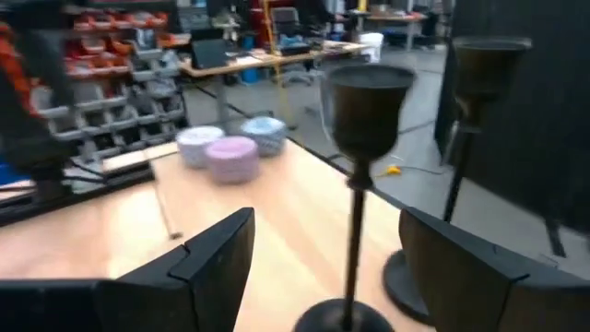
1. Is the distance from the camera to the point at 543,98 greater than the distance to the point at 218,120? (yes/no)
No.
2. How far is the point at 454,26 beyond the point at 249,219 as seen from the camera (feet)?
About 6.4 feet.
3. Tell me: the point at 159,106 or the point at 490,17, which is nearer the camera?
The point at 490,17.
4. What distance separates the point at 484,165 from the camera (feet)?
About 6.7 feet.
5. how far is it the point at 490,17 to the point at 159,106
(in feet)
About 7.7 feet.
6. From the point at 484,165, how far is the point at 218,120 (feet)?
About 8.5 feet.
